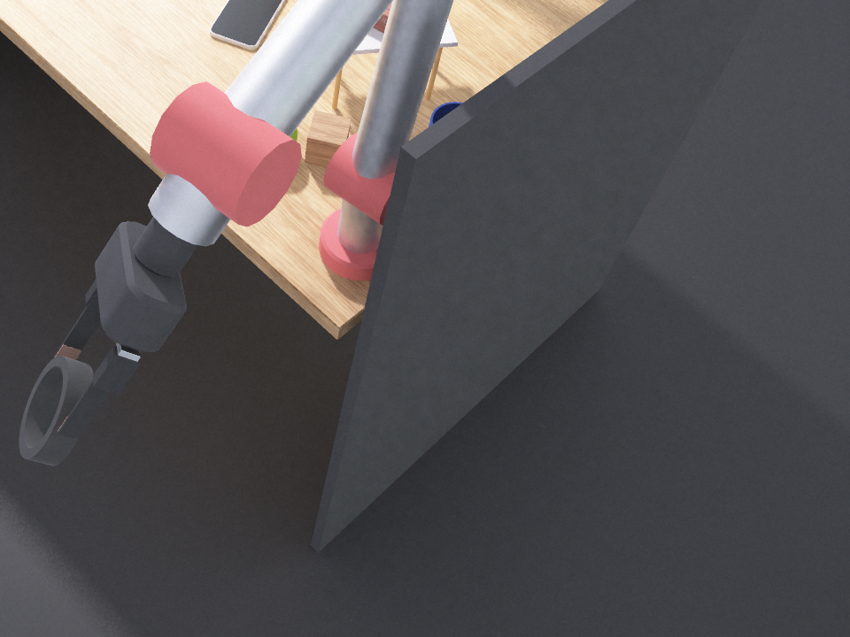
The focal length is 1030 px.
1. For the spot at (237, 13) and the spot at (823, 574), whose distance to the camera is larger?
The spot at (823, 574)
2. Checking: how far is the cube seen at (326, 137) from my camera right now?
Roughly 1.43 m
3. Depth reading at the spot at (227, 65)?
Roughly 1.54 m
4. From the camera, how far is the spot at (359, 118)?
Roughly 1.53 m
